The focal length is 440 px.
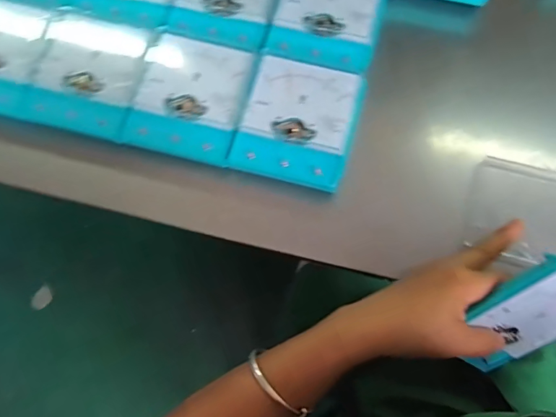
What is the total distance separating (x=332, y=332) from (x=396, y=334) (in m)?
0.046

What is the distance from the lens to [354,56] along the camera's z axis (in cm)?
40.3

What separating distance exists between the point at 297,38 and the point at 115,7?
182mm

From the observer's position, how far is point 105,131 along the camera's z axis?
412mm

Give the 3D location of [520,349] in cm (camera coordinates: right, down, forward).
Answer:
(20.4, 11.8, 35.8)

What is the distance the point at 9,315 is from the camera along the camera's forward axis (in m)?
1.141

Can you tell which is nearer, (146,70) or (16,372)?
(146,70)

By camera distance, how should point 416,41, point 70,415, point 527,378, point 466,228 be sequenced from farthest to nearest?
point 70,415 > point 527,378 > point 416,41 > point 466,228

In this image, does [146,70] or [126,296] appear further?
[126,296]

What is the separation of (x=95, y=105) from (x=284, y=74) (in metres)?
0.176

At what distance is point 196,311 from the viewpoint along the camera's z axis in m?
1.119

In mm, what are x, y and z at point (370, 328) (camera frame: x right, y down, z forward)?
(67, 86, 313)

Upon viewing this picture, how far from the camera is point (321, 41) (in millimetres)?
408

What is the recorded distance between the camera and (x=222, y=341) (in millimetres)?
1109

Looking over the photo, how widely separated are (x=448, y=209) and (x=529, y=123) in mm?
182

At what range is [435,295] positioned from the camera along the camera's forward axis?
31.3cm

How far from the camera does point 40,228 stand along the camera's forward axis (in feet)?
3.656

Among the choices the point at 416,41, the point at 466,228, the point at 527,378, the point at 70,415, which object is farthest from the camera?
the point at 70,415

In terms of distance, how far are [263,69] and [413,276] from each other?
0.229 meters

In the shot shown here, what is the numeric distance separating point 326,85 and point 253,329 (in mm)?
759

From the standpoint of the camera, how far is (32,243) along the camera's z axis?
3.707 feet

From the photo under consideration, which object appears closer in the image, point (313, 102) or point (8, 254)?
point (313, 102)

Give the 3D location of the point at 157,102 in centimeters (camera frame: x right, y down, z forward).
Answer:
(-10.9, -9.6, 40.5)
